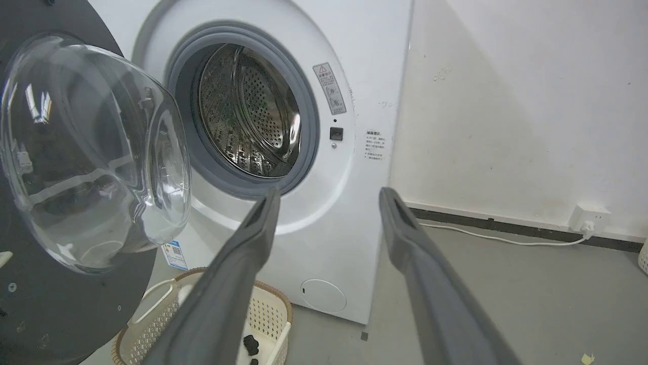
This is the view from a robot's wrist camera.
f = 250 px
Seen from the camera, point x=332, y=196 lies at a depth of 18.5 in.
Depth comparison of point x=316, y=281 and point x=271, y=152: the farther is point x=271, y=152.
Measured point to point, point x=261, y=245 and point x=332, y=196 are 15.2 in apart.
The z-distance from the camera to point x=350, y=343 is 22.9 in.
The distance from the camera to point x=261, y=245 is 3.4 in.
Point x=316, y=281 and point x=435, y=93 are 26.8 in apart.
